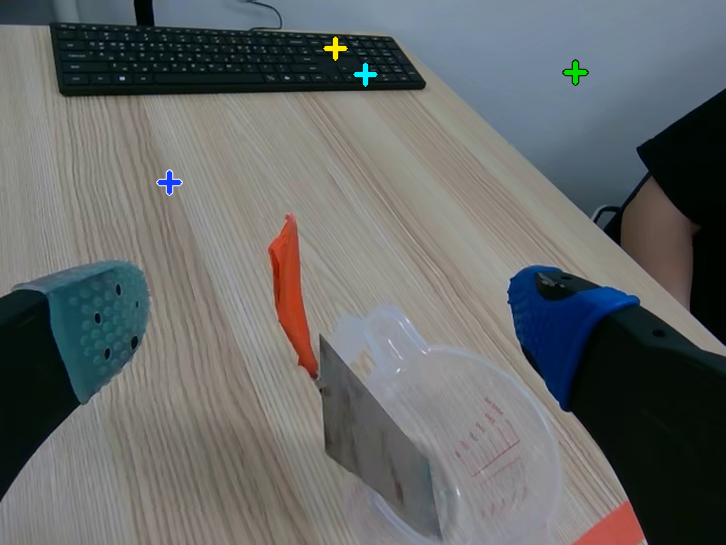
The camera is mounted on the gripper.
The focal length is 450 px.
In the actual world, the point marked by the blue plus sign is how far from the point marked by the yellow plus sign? 32.2 cm
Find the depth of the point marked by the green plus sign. 67.6 cm
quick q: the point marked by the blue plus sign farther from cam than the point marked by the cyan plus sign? no
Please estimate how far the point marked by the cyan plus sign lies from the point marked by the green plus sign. 34.7 cm
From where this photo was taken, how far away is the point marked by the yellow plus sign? 57.8 cm
